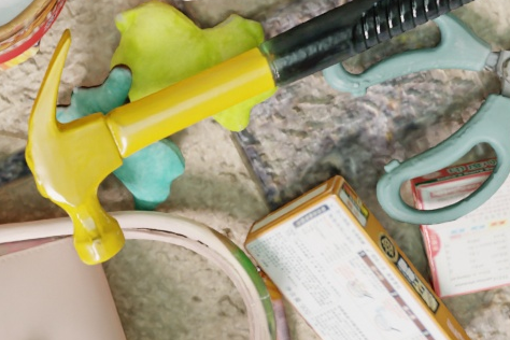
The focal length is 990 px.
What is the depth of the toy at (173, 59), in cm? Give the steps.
Opposite edges: (119, 41), (263, 41)
Real size ≈ 8.9 cm
Apparent size = 263 - 119 = 144 px
Depth = focal length · real size / apparent size = 990 · 8.9 / 144 = 61.2 cm
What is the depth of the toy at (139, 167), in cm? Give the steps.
Opposite edges: (73, 90), (168, 195)
Real size ≈ 8.8 cm
Apparent size = √((168 - 73)² + (195 - 90)²) = 142 px
Depth = focal length · real size / apparent size = 990 · 8.8 / 142 = 61.4 cm
